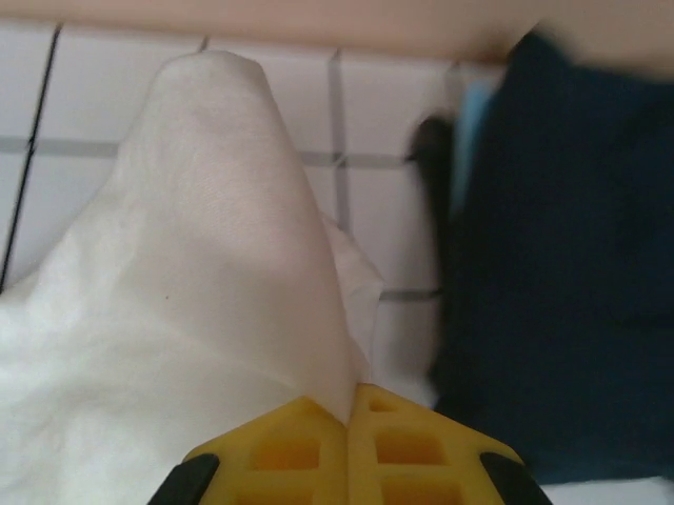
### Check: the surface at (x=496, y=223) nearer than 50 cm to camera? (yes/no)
yes

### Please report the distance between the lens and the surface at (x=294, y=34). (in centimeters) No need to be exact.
roughly 31 cm

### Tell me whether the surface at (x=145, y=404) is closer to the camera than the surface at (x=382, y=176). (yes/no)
yes

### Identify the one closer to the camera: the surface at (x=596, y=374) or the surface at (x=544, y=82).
the surface at (x=596, y=374)

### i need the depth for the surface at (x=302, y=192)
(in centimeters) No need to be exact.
roughly 12 cm

